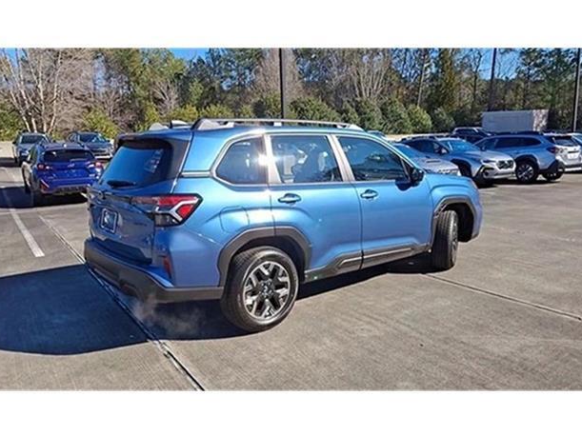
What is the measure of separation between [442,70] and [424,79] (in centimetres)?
178

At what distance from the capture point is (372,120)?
34.7 metres

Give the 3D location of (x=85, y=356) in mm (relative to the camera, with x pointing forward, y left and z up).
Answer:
(3457, 1530, -1031)

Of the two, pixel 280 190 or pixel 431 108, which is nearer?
pixel 280 190

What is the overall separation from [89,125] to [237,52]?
46.4 ft

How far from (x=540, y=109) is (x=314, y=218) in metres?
40.4

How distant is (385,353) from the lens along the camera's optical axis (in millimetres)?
3404

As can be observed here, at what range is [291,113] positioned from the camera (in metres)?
30.4

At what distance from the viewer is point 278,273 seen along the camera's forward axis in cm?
386

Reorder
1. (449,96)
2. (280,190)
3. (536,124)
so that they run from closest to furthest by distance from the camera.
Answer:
(280,190) < (536,124) < (449,96)

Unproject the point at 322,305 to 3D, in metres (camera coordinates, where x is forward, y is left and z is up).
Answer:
(4.39, -0.30, -0.83)

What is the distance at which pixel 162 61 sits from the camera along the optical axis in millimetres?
39310

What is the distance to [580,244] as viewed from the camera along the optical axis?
6.45m

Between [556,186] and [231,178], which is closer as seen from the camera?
[231,178]

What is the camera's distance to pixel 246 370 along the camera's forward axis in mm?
3211

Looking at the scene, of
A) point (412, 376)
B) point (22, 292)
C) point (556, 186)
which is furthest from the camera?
point (556, 186)

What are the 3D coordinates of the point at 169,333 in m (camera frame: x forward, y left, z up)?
(3.83, 1.01, -0.96)

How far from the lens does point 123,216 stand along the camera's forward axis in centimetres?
365

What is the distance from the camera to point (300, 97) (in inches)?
1359

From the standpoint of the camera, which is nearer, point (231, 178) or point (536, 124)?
point (231, 178)

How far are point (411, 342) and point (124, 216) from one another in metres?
2.44

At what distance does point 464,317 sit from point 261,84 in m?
34.0

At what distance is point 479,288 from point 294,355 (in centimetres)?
232
